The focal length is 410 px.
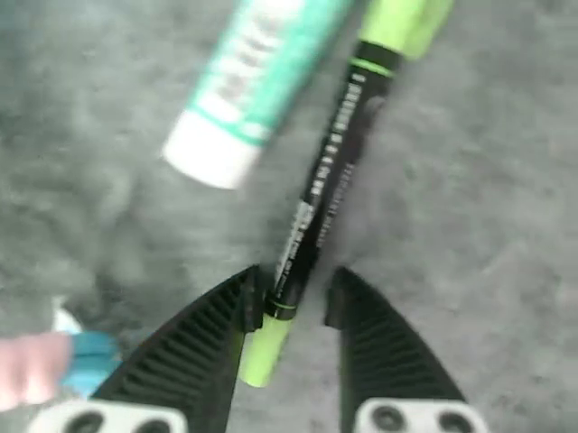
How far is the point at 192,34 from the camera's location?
0.102 metres

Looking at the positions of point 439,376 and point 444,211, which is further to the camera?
point 444,211

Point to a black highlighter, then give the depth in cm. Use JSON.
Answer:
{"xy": [333, 153], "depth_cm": 10.2}

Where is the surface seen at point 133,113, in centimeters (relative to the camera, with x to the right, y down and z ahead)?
(-4.3, -2.7, 10.7)

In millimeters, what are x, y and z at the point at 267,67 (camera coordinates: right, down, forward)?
(-6, -32, 87)

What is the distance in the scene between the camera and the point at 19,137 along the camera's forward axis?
109mm

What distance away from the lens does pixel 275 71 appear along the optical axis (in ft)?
0.289

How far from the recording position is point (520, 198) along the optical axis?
0.114 metres

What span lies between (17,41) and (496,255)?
0.141 meters

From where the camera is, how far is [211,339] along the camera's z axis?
0.097 meters

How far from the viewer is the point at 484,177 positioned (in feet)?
0.368

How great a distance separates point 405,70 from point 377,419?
0.266ft

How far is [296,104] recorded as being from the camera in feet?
0.350

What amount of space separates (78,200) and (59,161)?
1.2 centimetres

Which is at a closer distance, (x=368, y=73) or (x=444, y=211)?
(x=368, y=73)

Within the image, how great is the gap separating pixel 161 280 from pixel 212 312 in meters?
0.026

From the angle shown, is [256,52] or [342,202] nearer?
[256,52]

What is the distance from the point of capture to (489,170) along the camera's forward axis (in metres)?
0.112
